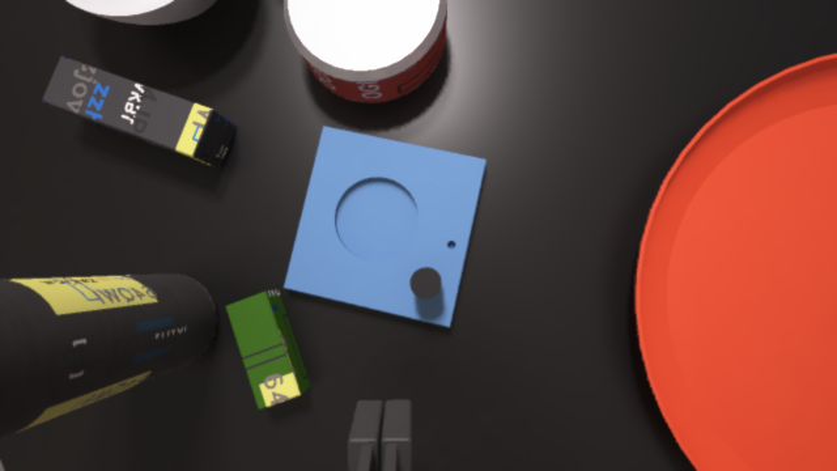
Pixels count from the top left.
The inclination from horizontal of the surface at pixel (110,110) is 0 degrees.
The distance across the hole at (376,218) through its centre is 47 mm.
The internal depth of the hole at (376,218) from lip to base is 4 mm.
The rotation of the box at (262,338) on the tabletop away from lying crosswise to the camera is 70 degrees.
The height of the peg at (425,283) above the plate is 20 mm.
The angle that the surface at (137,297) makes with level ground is 90 degrees.
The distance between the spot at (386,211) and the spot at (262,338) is 94 mm.
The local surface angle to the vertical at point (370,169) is 89 degrees.
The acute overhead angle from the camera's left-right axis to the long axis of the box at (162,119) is 20 degrees.
